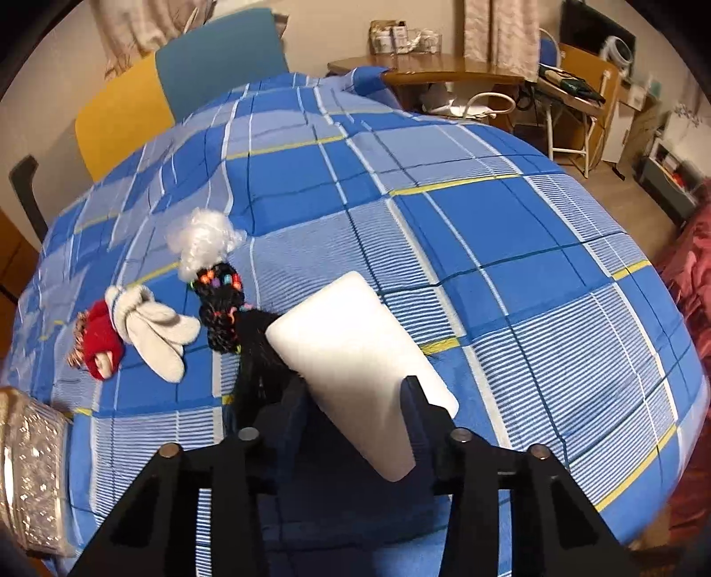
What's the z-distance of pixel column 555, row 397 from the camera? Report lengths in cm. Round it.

Approx. 13 centimeters.

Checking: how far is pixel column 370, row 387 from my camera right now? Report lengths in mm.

Approx. 118 millimeters.

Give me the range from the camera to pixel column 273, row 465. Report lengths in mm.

Approx. 67 millimeters.

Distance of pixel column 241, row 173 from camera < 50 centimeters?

Yep.

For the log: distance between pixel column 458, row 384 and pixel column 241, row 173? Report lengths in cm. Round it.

Approx. 32 centimeters.

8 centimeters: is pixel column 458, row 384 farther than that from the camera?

Yep.

